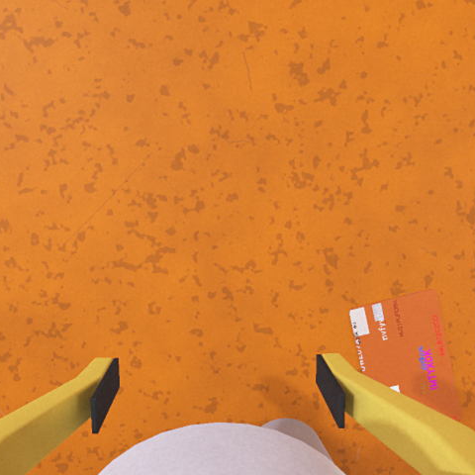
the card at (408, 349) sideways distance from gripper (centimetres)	right by 12
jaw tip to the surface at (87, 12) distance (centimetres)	21
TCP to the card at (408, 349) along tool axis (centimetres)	9
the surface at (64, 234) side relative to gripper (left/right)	left
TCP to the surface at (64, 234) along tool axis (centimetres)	10
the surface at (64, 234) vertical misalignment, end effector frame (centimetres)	up by 4
